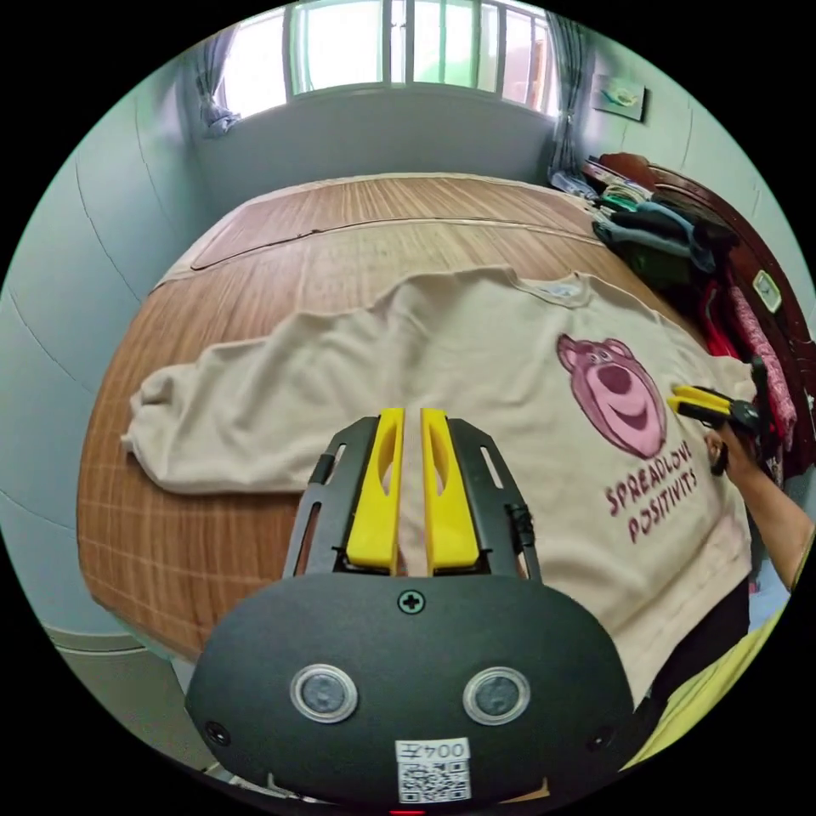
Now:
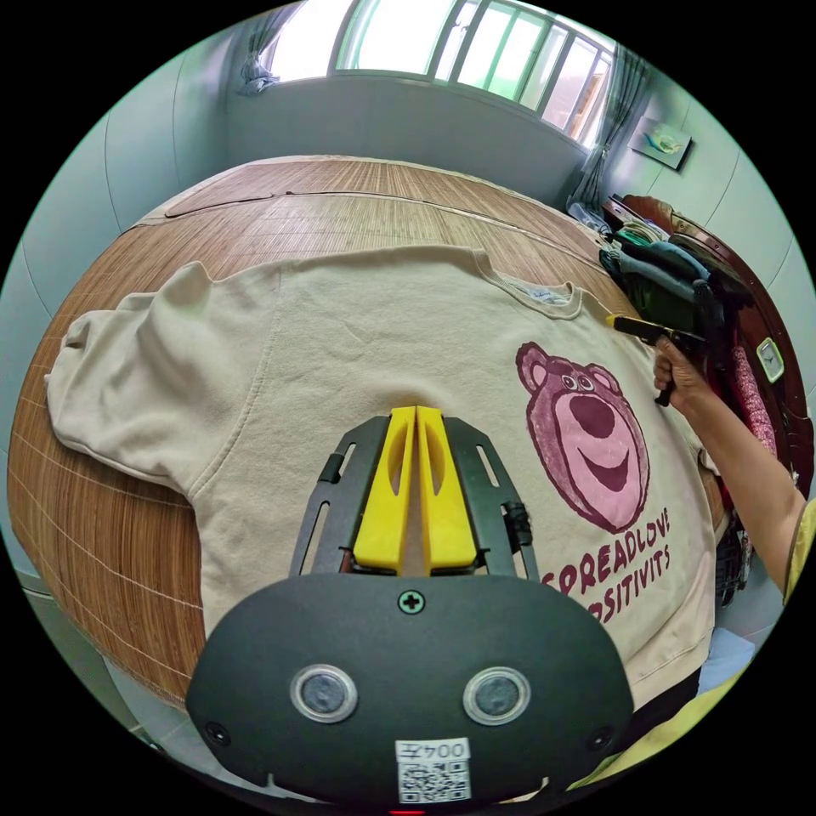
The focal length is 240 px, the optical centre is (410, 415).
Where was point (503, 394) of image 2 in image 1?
[553, 377]
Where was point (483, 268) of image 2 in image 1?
[513, 279]
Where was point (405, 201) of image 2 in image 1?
[421, 221]
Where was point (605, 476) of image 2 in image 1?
[631, 420]
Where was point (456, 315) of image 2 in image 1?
[507, 325]
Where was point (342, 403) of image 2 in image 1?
[460, 403]
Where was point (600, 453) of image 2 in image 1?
[624, 405]
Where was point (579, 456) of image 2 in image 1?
[610, 410]
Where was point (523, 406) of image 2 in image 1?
[567, 382]
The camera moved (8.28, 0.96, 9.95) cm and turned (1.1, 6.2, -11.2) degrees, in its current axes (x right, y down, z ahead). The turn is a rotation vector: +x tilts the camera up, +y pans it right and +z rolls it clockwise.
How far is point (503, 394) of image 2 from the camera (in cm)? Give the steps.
Same point in image 1: (553, 377)
Lens distortion: too large to triangulate
Depth by eye: about 22.0 cm
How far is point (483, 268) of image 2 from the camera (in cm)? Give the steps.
Same point in image 1: (513, 279)
Lens distortion: too large to triangulate
Depth by eye: about 31.2 cm
